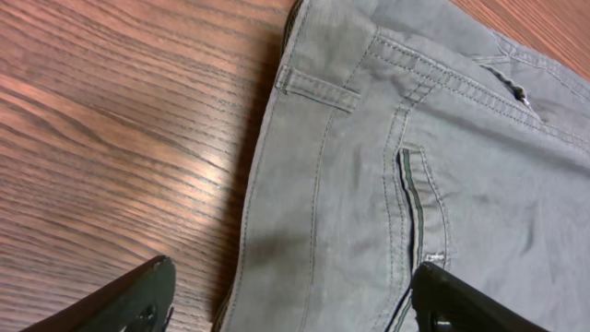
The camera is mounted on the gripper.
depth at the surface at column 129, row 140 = 151 mm
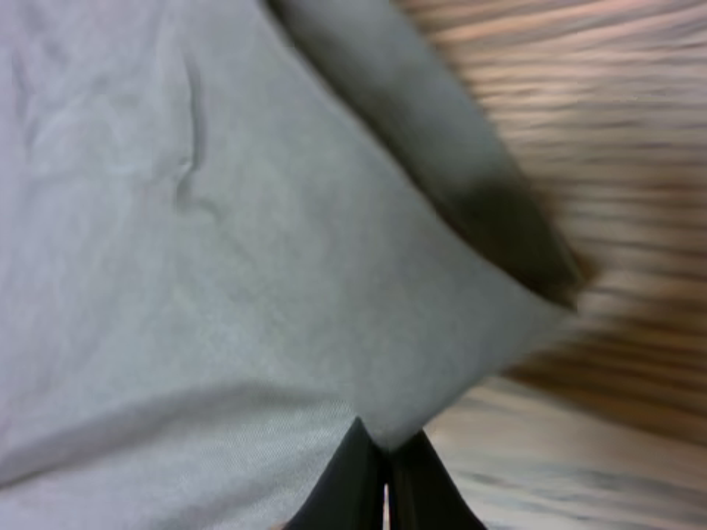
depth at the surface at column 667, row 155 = 90 mm
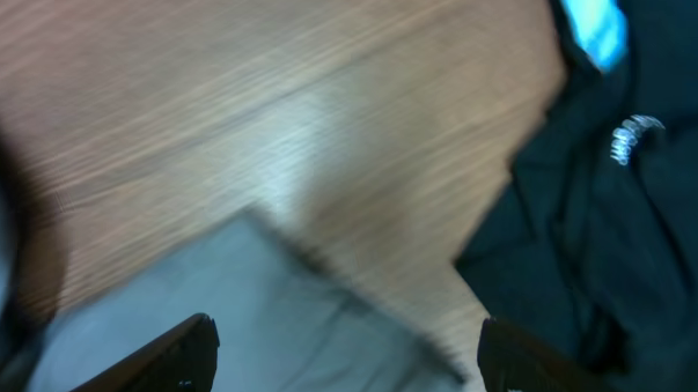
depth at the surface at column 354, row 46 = 273 mm
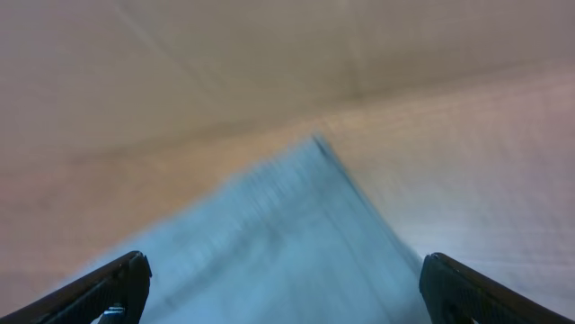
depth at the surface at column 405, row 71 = 247 mm
